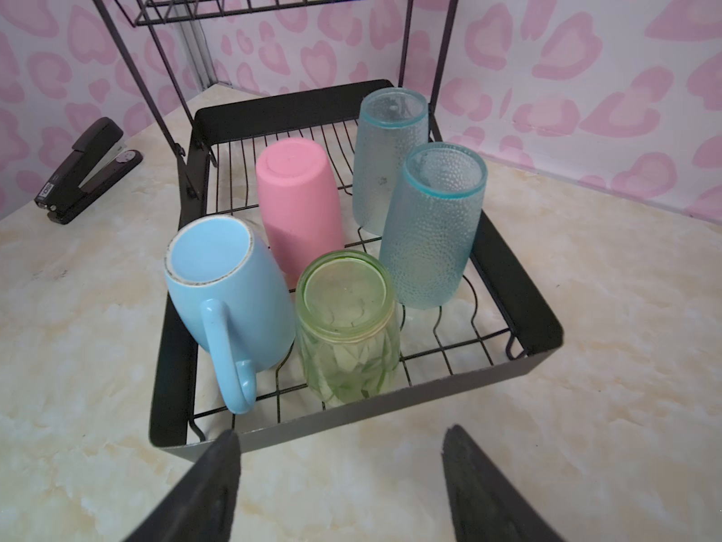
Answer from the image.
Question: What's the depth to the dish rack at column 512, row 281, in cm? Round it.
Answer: approximately 27 cm

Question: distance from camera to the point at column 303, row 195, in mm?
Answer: approximately 233 mm

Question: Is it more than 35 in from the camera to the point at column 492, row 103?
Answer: no

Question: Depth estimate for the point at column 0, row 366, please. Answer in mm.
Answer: approximately 268 mm

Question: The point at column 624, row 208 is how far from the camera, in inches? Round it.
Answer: approximately 16 in

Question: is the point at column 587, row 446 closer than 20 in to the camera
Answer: yes

